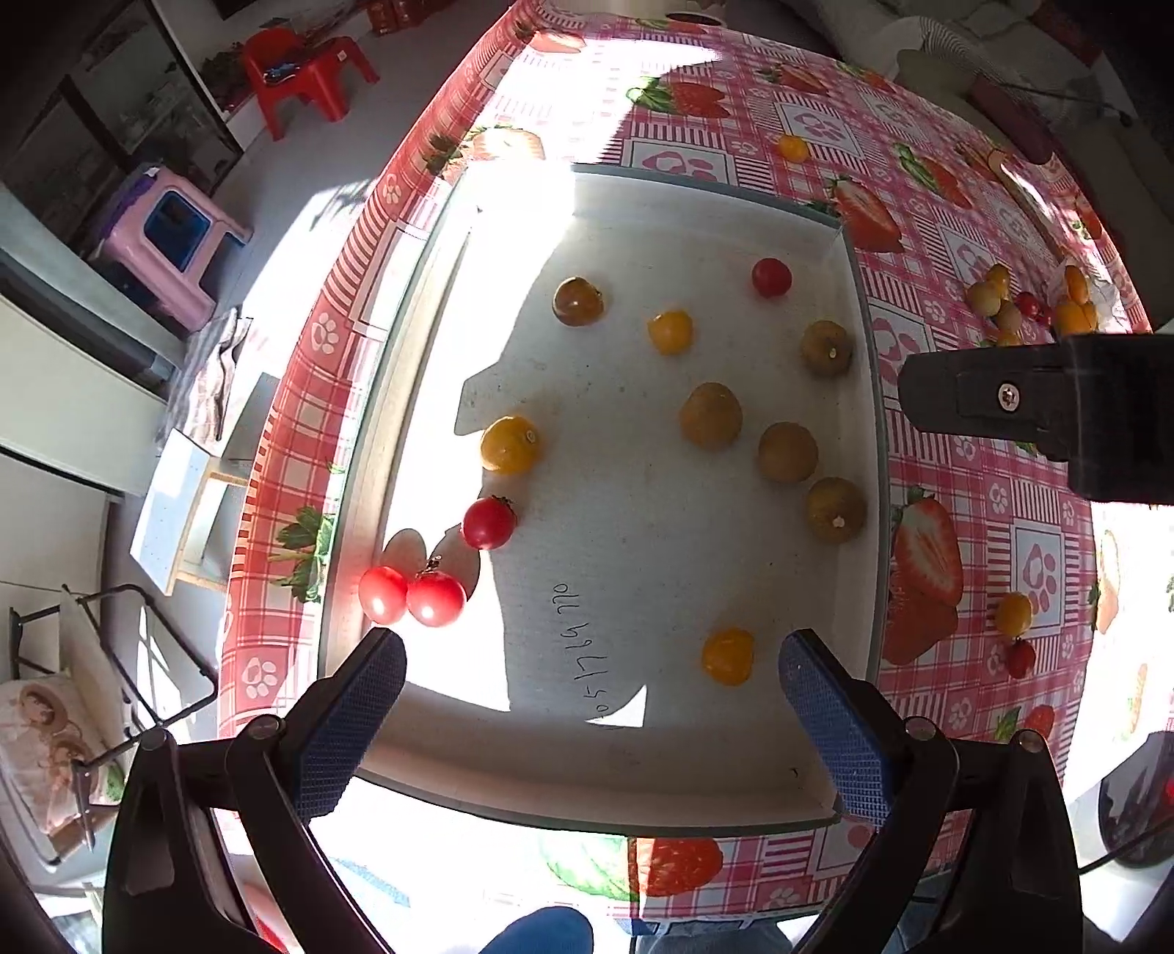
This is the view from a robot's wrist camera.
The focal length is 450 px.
If we want the small orange fruit @ x=727, y=654 and the red tomato @ x=491, y=521 less likely to touch, which way should the small orange fruit @ x=727, y=654 be nudged sideways in the picture, left or right?
right
Which side edge of the image does the red tomato @ x=491, y=521 fail to be nearer to than the small orange fruit @ x=727, y=654, right or left?
right
